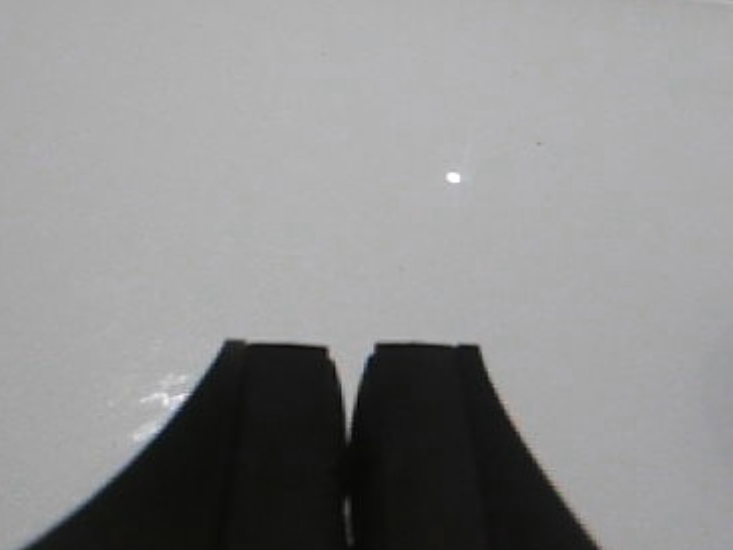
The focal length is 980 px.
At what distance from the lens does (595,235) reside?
0.588 m

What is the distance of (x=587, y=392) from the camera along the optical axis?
498 mm

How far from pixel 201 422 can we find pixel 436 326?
1.401 ft

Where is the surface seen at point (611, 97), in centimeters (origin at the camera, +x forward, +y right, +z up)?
(70.8, 17.7, 12.8)

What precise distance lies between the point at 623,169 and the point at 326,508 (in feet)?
1.927

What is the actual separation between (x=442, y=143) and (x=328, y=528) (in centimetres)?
57.5

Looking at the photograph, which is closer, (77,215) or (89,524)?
(89,524)

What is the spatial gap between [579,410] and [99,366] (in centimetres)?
23.3

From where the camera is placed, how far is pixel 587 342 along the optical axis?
1.712 ft

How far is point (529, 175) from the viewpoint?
62.9cm

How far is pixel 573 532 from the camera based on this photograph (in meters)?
0.086

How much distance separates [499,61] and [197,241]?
301mm

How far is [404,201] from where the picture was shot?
59.6cm

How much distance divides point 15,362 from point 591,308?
29.9 cm

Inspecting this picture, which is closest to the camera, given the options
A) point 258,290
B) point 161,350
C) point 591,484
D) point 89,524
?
point 89,524

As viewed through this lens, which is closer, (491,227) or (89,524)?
(89,524)

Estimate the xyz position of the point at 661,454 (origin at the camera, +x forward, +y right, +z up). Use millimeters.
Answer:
(474, 138, -83)

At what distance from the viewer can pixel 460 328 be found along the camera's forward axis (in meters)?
0.521

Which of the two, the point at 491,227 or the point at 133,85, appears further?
the point at 133,85

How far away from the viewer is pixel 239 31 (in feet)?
2.396

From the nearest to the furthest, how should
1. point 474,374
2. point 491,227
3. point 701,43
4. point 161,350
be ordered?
point 474,374 < point 161,350 < point 491,227 < point 701,43

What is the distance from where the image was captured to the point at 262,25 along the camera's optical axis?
741mm

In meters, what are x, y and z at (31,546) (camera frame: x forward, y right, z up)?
(0.077, -0.026, -0.021)
